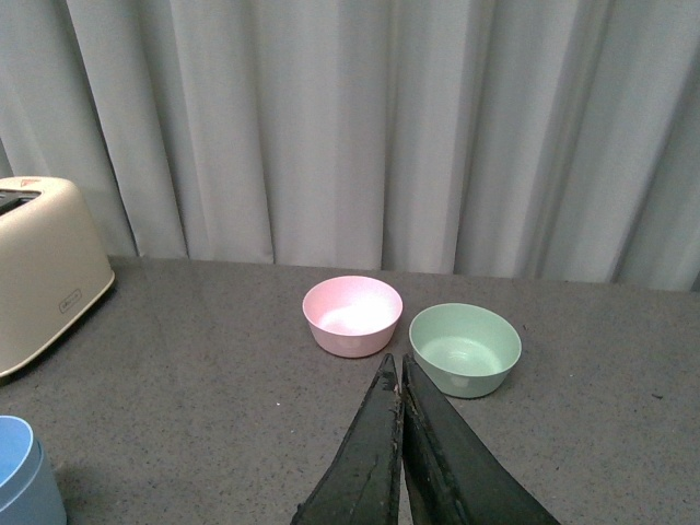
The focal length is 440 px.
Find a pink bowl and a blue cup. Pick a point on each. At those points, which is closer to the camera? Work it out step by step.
Pink bowl: at (351, 311), depth ~ 57.5 cm
Blue cup: at (30, 497), depth ~ 29.2 cm
Depths: 29.2 < 57.5
Closer: blue cup
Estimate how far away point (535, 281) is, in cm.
65.1
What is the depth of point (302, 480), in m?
0.37
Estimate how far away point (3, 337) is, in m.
0.46
